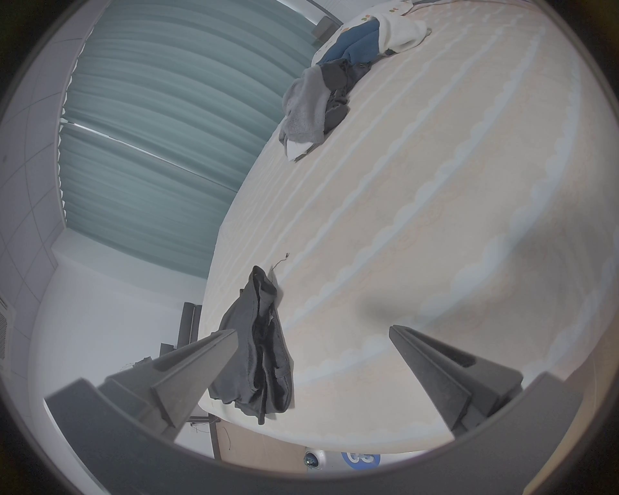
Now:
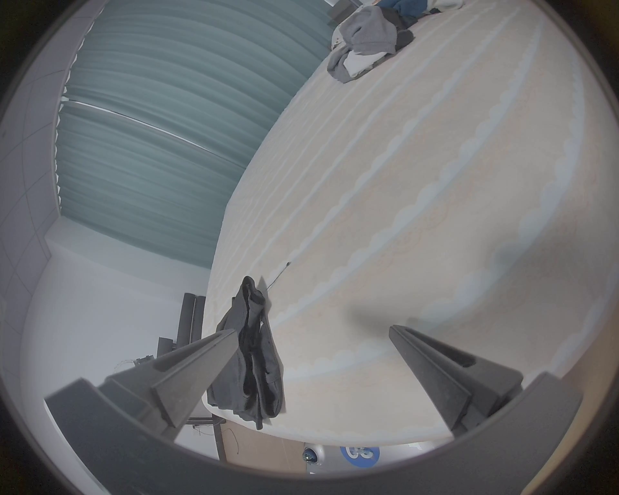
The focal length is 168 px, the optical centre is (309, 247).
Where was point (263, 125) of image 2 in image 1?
[250, 151]
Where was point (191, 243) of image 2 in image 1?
[188, 256]
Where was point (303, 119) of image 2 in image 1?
[263, 182]
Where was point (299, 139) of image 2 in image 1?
[255, 210]
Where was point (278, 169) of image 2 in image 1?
[242, 232]
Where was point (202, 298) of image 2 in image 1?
[200, 307]
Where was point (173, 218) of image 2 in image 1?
[171, 234]
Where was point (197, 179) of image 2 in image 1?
[191, 200]
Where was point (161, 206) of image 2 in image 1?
[159, 223]
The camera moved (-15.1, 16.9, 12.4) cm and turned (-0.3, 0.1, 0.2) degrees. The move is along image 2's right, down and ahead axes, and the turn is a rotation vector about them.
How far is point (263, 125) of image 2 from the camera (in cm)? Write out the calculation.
In image 1: (250, 151)
Lens distortion: too large to triangulate
Estimated depth ≈ 124.1 cm
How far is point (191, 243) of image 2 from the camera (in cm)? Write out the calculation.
In image 1: (188, 256)
Lens distortion: too large to triangulate
Estimated depth ≈ 192.4 cm
